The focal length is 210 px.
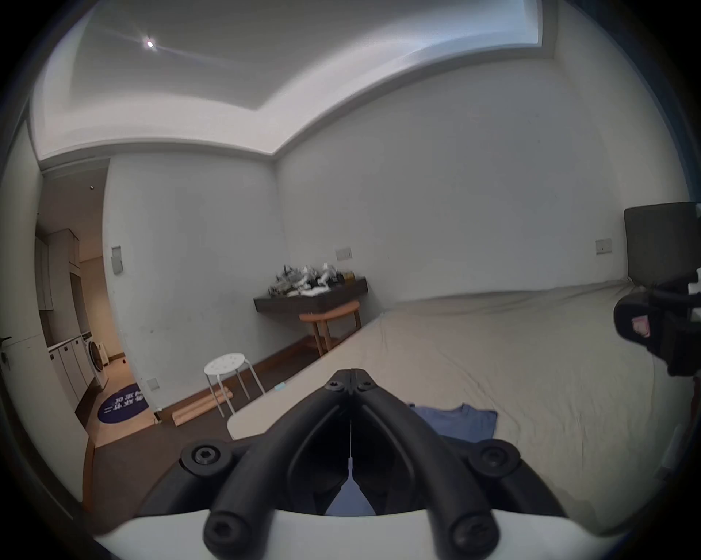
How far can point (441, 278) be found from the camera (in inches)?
58.01

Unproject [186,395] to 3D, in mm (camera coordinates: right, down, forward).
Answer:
(-1405, 988, 1225)

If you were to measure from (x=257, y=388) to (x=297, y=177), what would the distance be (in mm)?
2178

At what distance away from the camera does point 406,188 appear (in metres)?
1.48

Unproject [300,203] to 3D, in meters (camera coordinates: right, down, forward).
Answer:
(-0.550, -0.847, 2.121)

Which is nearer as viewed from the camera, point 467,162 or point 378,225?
point 467,162

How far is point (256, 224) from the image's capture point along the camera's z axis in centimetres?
204.1

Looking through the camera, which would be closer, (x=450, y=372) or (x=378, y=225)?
(x=450, y=372)

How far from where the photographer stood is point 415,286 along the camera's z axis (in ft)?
5.27

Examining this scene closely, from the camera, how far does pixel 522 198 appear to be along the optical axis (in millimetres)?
1013

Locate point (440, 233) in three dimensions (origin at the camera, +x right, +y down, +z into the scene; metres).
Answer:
(0.660, -0.350, 1.410)

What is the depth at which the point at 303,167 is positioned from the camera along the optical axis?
2.00 m

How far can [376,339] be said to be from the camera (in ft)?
3.47

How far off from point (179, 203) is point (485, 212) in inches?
97.98

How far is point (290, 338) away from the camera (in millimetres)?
2231

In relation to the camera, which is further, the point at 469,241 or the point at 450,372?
the point at 469,241

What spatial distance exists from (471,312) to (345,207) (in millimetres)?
1363

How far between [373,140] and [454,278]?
1331 millimetres

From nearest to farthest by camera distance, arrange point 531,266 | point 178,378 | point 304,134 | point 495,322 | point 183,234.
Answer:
point 495,322 < point 531,266 < point 178,378 < point 183,234 < point 304,134

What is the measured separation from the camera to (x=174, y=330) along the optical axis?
4.173 ft

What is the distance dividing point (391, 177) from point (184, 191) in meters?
1.87

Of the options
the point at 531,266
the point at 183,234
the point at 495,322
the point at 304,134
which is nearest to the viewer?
the point at 495,322

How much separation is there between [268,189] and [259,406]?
90.27 inches
